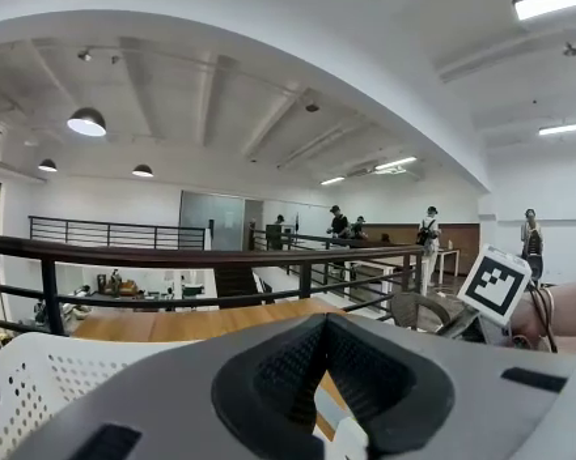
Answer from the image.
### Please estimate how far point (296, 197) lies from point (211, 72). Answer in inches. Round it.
164 in or so.

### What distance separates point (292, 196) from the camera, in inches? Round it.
Depth: 248 in.

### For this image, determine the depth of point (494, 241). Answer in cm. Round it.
Somewhere near 309 cm.

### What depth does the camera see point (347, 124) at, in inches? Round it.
Somewhere near 155 in.

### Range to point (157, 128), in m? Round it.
Somewhere near 4.87 m.

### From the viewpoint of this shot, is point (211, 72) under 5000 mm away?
yes

